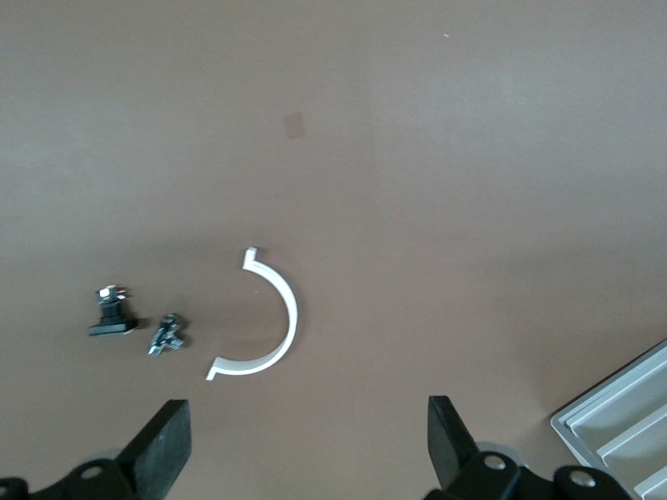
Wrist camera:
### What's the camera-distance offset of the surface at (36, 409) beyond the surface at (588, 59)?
By about 0.084 m.

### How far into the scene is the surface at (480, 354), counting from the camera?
Looks like 0.586 m.

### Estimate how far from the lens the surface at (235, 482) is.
Approximately 0.623 m.

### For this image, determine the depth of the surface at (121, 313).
Its depth is about 0.554 m.

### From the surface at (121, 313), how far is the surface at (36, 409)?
Close to 0.206 m.

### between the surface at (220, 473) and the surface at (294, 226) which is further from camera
Farther: the surface at (220, 473)

